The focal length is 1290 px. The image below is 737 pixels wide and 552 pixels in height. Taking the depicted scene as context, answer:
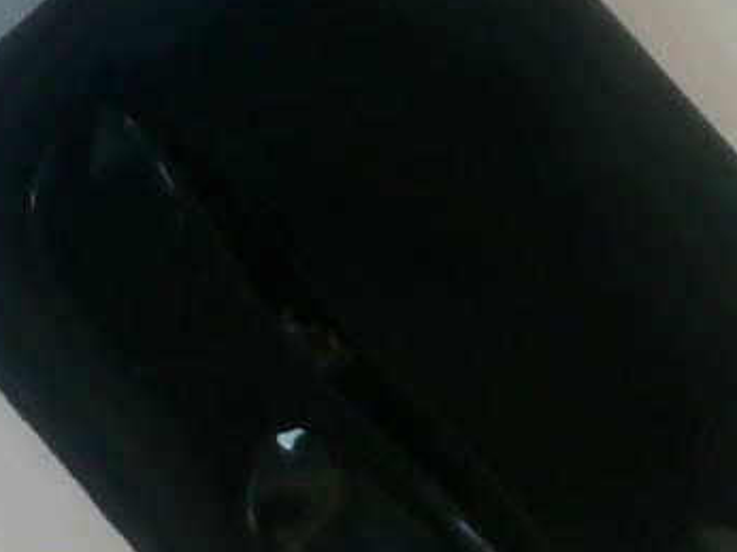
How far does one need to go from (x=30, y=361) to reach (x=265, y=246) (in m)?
0.053

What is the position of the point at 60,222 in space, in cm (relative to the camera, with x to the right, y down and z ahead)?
(-6.2, -1.1, 26.0)

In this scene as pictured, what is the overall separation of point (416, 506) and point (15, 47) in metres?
0.124

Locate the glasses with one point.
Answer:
(301, 474)

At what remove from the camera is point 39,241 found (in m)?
0.260

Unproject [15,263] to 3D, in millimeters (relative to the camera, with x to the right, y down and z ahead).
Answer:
(-71, -3, 260)

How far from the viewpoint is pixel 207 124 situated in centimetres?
26.2

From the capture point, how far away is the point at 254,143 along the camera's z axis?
0.261 metres

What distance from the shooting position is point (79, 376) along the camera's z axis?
256 mm

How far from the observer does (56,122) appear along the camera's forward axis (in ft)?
0.866

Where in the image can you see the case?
(554, 220)

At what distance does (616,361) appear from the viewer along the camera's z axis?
0.251 metres

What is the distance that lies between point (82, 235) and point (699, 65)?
0.139m

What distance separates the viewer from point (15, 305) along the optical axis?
0.848 ft

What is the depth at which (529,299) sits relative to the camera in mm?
254
